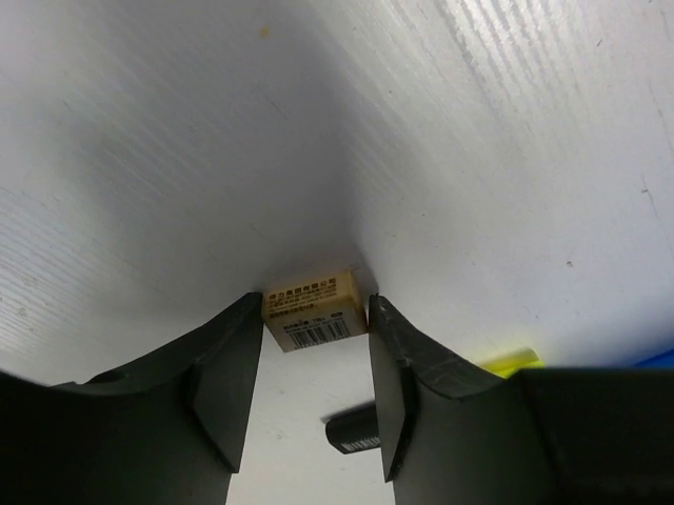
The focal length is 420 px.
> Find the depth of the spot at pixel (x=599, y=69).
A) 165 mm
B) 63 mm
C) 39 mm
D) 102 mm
D
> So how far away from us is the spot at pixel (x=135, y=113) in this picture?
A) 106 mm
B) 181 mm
A
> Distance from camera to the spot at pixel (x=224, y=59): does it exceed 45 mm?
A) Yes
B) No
A
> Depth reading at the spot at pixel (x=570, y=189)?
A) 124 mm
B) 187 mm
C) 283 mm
A
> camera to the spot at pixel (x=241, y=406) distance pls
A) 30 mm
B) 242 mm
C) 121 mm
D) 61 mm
C
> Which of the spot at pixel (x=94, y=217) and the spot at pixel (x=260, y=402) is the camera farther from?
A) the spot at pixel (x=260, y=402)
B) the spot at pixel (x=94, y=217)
A
